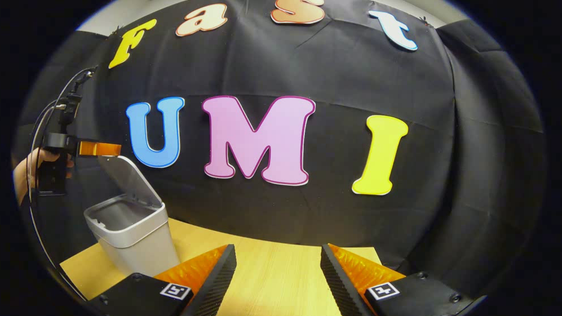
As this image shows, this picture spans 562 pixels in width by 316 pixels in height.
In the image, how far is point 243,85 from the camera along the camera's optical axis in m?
0.506

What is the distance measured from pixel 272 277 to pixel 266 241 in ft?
0.772

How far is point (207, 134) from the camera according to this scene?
0.557 meters

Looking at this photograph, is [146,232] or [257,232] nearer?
[146,232]

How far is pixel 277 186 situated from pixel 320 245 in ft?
1.226

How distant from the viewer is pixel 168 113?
0.543 m

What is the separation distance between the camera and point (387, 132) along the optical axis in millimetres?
492

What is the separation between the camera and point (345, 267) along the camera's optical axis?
3.66 inches

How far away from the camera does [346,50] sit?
45.0 centimetres

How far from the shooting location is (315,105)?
50.0 centimetres

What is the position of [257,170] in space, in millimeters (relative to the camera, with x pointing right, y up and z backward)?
(-74, -47, -573)

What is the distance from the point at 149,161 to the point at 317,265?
0.835m

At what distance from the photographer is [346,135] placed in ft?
1.681

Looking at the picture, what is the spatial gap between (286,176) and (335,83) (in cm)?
36.5

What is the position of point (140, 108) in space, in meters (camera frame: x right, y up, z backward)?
(-0.554, 0.240, -0.527)

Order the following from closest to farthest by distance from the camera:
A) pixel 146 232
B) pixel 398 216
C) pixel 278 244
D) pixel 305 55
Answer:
pixel 146 232
pixel 305 55
pixel 398 216
pixel 278 244

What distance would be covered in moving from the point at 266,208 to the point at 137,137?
0.628 meters

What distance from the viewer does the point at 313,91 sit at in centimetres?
49.3

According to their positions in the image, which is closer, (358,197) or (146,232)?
(146,232)

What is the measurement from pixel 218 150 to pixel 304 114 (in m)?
0.301

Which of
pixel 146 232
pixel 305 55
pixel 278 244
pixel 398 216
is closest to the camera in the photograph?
pixel 146 232

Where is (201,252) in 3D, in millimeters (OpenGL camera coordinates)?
(-325, -431, -585)

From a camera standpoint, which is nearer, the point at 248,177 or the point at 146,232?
the point at 146,232
